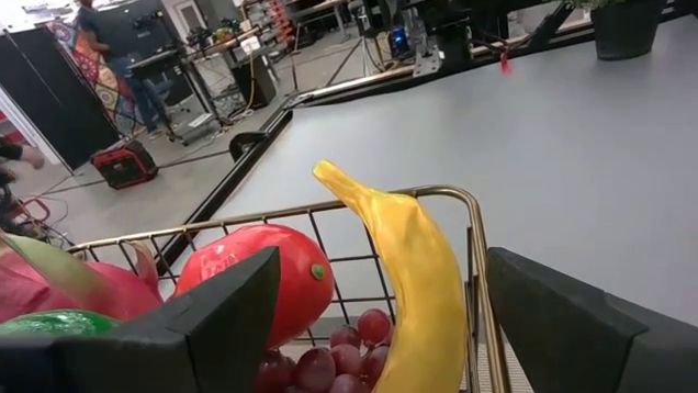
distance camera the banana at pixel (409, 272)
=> 15 centimetres
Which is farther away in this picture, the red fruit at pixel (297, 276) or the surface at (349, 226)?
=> the surface at (349, 226)
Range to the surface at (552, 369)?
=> 8 centimetres
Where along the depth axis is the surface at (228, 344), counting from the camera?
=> 7 centimetres
